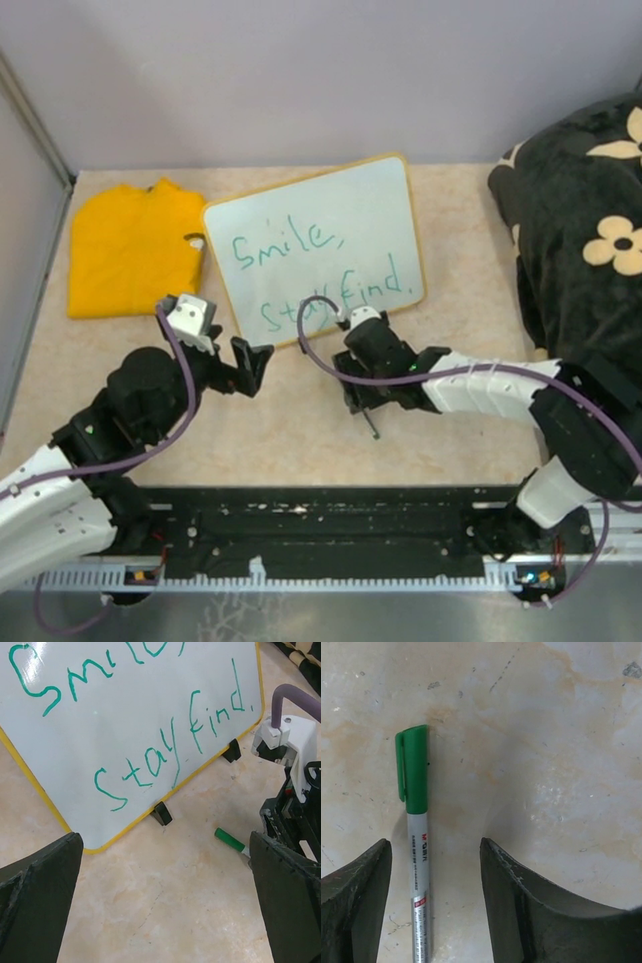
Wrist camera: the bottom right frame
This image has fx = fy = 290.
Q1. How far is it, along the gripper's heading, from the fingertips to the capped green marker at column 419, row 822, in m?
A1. 0.006

